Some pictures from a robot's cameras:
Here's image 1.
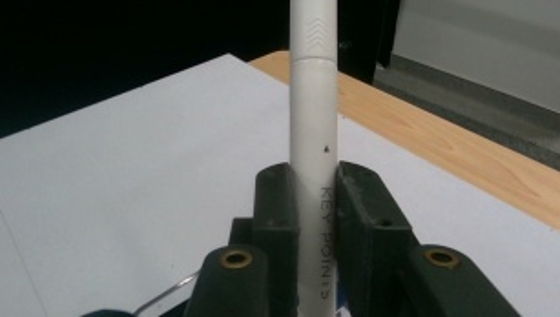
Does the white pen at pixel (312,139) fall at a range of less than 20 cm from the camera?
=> Yes.
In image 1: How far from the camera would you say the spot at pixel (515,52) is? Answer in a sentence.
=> Measured from the camera, the spot at pixel (515,52) is 142.4 cm away.
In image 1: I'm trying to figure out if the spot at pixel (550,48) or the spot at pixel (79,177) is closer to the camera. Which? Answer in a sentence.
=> Of the two, the spot at pixel (550,48) and the spot at pixel (79,177), the one nearest the camera is the spot at pixel (79,177).
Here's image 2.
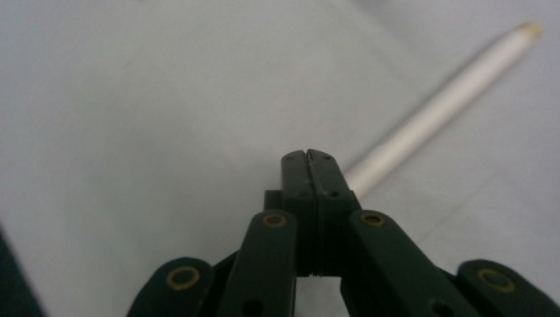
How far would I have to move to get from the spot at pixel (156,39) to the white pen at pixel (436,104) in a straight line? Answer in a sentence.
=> The spot at pixel (156,39) and the white pen at pixel (436,104) are 14.9 cm apart.
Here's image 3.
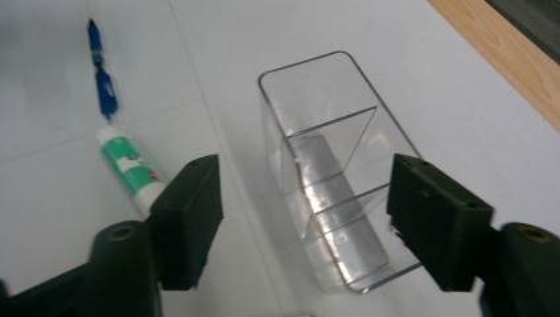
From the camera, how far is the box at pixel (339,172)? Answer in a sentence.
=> The box at pixel (339,172) lies at roughly 25.1 cm from the camera.
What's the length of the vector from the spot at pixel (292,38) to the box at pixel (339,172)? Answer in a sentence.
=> In the real scene, the spot at pixel (292,38) and the box at pixel (339,172) are separated by 16.8 cm, point to point.
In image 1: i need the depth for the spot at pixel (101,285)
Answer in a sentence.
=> The depth at the spot at pixel (101,285) is 25.4 cm.
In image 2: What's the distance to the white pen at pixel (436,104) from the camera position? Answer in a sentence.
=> Seen from the camera, the white pen at pixel (436,104) lies at a depth of 13.6 cm.
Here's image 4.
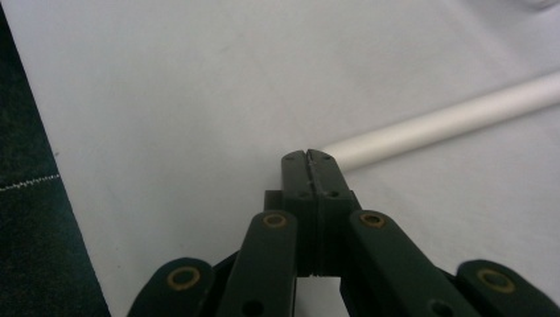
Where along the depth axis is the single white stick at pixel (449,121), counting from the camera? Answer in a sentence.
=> Measured from the camera, the single white stick at pixel (449,121) is 12.7 cm away.
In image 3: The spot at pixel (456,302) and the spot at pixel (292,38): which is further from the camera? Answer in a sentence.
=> Out of the spot at pixel (456,302) and the spot at pixel (292,38), the one further from the camera is the spot at pixel (292,38).
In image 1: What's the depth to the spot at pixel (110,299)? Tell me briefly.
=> The depth of the spot at pixel (110,299) is 24.6 cm.
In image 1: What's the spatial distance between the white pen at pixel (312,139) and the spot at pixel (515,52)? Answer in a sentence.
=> In the real scene, the white pen at pixel (312,139) and the spot at pixel (515,52) are separated by 161.4 cm, point to point.
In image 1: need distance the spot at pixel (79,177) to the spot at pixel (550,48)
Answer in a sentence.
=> The spot at pixel (550,48) lies at a distance from the spot at pixel (79,177) of about 152.6 cm.
